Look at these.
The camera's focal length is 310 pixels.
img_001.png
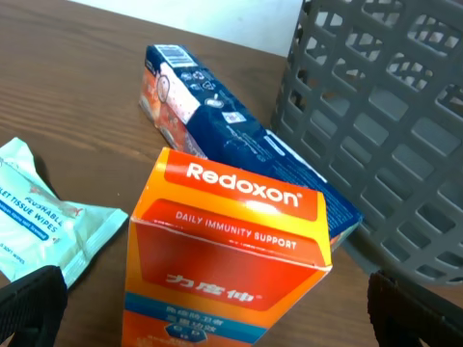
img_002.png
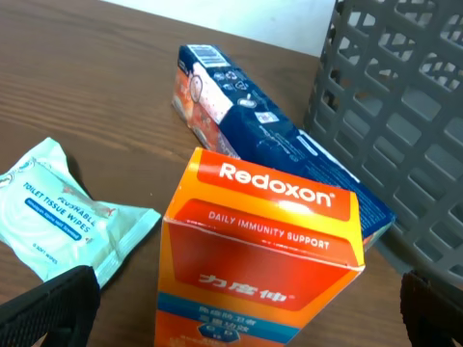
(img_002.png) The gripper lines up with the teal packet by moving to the left.
